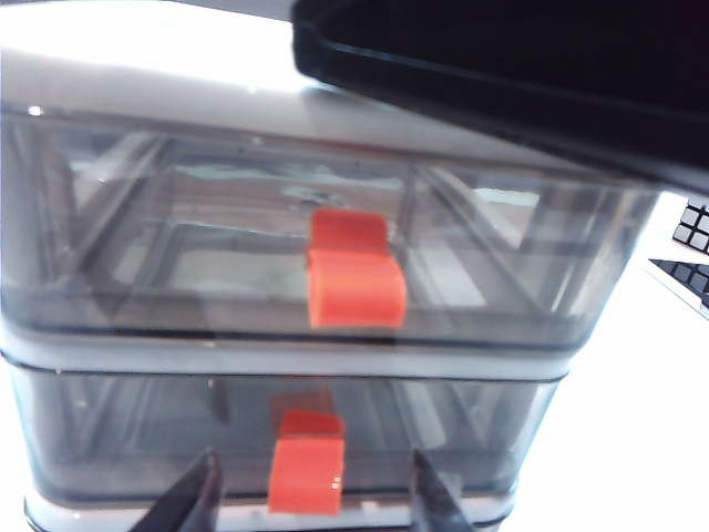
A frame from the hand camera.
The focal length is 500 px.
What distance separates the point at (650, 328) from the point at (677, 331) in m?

0.021m

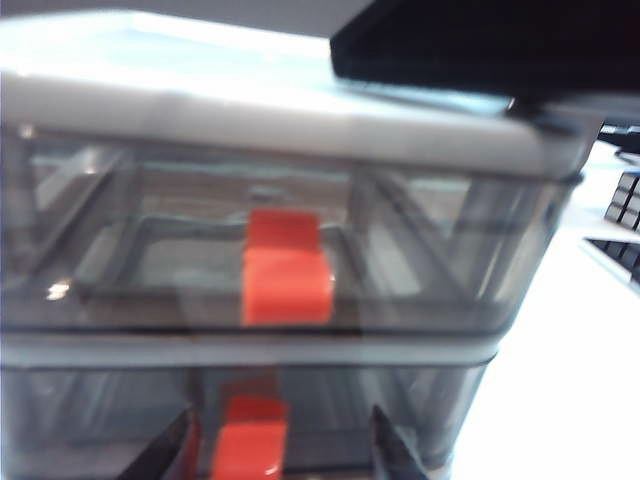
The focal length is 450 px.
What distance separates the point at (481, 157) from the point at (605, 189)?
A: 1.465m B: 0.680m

B: 0.680m

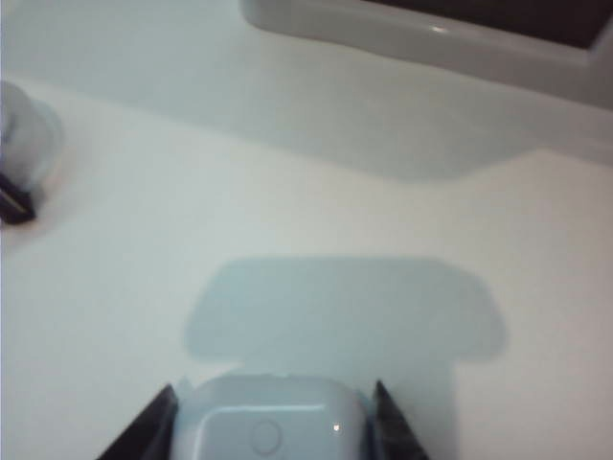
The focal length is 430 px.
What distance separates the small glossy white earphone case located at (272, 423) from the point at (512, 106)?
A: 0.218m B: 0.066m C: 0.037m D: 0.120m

D: 0.120m

